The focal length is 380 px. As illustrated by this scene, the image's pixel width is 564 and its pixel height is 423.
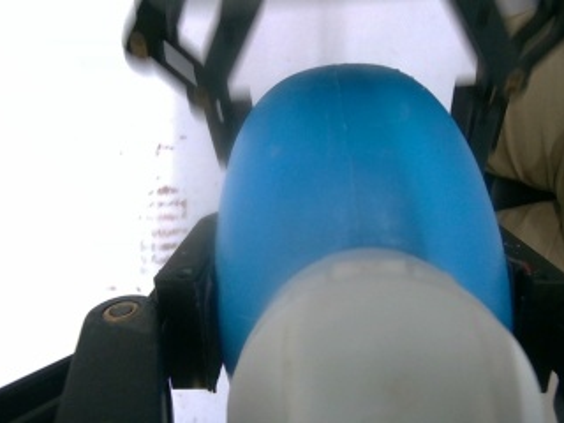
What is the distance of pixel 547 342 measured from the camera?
0.071 m

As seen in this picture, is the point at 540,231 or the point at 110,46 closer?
the point at 110,46

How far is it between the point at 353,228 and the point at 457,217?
2.1 cm

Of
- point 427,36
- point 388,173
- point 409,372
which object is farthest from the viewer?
point 427,36

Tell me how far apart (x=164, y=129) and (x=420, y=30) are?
207mm

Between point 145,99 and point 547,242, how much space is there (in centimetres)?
40.7

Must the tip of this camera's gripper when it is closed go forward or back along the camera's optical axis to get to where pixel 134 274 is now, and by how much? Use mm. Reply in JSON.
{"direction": "forward", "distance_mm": 207}

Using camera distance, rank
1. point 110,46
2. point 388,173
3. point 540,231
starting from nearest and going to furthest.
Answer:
point 388,173 < point 110,46 < point 540,231

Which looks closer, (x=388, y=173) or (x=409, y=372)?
(x=409, y=372)

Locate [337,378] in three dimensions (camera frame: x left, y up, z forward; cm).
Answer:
(-0.7, -2.2, 5.0)

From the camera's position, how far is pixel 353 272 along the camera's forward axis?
60 mm

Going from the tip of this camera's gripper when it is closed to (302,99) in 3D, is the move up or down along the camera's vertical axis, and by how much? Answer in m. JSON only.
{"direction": "up", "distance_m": 0.032}

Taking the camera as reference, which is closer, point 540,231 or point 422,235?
point 422,235

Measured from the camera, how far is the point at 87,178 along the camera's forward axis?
1.033ft

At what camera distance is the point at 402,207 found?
0.069m

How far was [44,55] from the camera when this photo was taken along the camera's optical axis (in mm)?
308

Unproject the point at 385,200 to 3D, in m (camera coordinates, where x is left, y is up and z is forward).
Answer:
(-0.019, 0.002, 0.070)

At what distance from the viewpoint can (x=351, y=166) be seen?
0.237 feet

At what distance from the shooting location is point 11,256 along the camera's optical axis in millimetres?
328

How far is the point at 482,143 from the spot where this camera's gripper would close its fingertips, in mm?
76

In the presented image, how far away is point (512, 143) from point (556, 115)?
4.5 cm

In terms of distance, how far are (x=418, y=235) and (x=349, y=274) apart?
0.69 inches

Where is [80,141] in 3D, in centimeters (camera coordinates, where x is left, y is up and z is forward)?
(15.9, 5.5, 31.2)

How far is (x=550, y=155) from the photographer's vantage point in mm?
371

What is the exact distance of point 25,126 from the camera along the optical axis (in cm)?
31.5

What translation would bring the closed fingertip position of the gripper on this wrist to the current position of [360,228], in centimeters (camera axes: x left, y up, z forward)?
(0.3, 0.5, -4.4)
